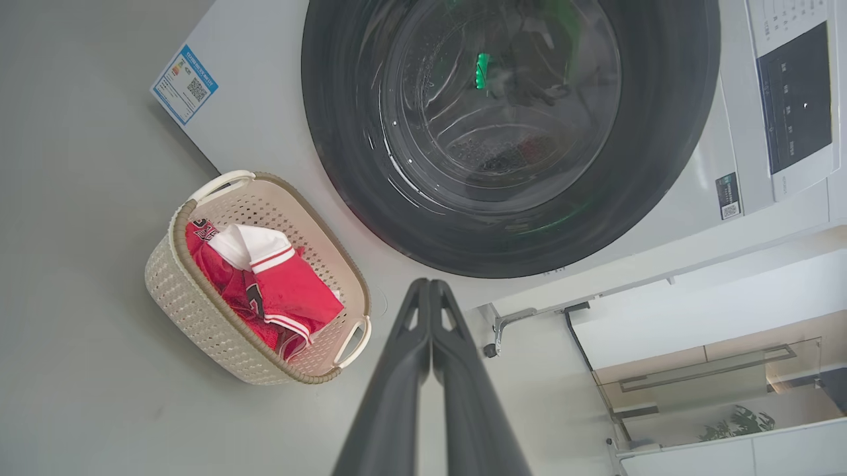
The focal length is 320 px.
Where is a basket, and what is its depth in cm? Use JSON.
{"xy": [283, 210], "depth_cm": 50.8}
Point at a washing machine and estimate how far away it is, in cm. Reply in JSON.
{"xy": [542, 153], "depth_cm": 45.7}
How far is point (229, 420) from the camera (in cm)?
46.5
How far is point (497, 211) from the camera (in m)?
0.49
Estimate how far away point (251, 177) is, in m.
0.43
